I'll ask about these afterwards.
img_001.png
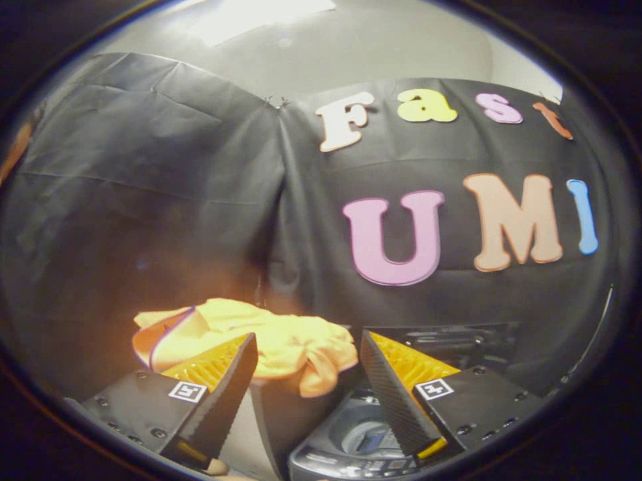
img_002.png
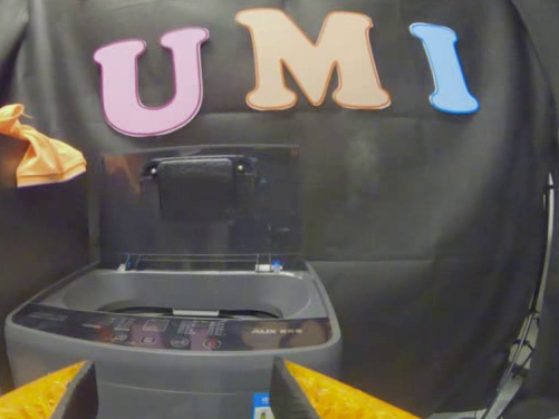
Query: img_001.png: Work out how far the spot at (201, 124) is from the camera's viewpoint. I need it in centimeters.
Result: The camera's distance to the spot at (201, 124) comes out to 55.0 cm.
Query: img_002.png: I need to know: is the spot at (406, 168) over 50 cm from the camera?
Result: Yes.
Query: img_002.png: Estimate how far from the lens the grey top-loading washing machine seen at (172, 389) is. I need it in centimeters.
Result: The grey top-loading washing machine seen at (172, 389) appears at a camera distance of 27.5 cm.
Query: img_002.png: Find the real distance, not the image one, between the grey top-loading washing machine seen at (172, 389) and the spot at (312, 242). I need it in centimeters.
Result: The actual distance between the grey top-loading washing machine seen at (172, 389) and the spot at (312, 242) is close to 55.2 cm.
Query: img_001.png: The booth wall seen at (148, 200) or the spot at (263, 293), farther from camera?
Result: Comparing the booth wall seen at (148, 200) with the spot at (263, 293), the object at greater depth is the spot at (263, 293).
